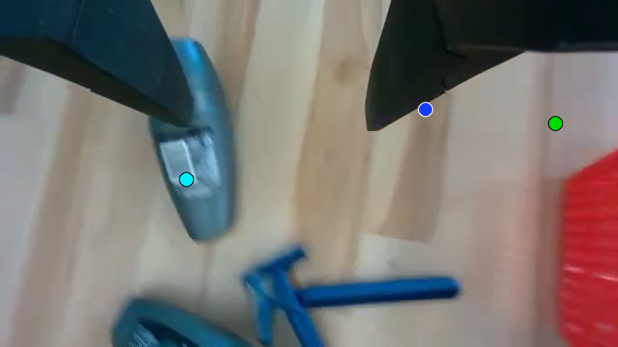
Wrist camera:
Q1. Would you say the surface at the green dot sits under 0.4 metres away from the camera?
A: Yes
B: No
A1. A

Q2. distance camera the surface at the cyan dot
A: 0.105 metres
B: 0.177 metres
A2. B

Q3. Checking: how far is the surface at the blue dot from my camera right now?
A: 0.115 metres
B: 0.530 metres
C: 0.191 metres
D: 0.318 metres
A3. C

